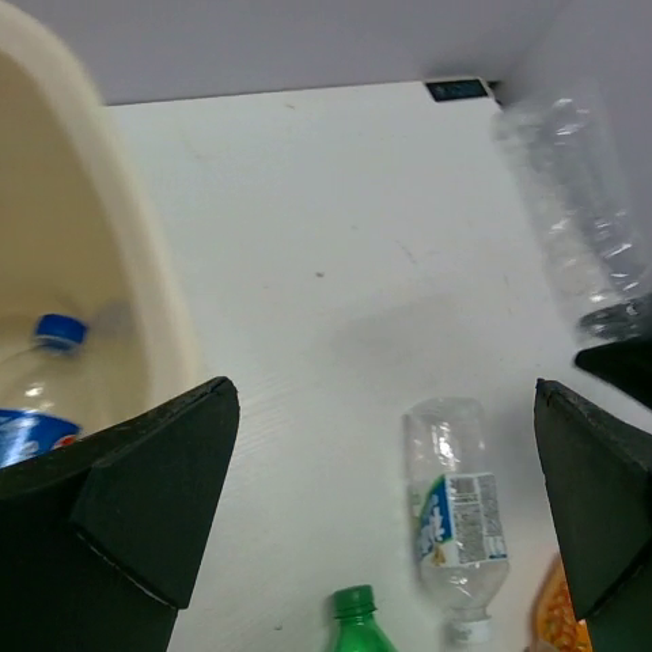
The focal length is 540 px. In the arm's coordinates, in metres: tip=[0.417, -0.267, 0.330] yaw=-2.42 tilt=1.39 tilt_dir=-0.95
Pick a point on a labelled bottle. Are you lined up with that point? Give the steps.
Labelled bottle: pixel (462, 557)
Spot straight below the gripper: (204, 525)
Error right in the image: about 0.188 m
Error up in the image: about -0.018 m
Image right, in the arm's axes = (cos(yaw), sin(yaw)) = (cos(-2.42), sin(-2.42)) = (-0.751, -0.661)
Image up, in the arm's axes = (-sin(yaw), cos(yaw)) = (0.661, -0.751)
Move = error right * image right + error up * image up = 0.188 * (-0.751, -0.661) + (-0.018) * (0.661, -0.751) = (-0.153, -0.111) m
Target = tip + move = (0.417, -0.267) + (-0.153, -0.111) = (0.264, -0.378) m
Distance to move = sqrt((-0.153)^2 + (-0.111)^2) = 0.189 m
Lined up (within 0.02 m)? 0.189 >= 0.02, so no
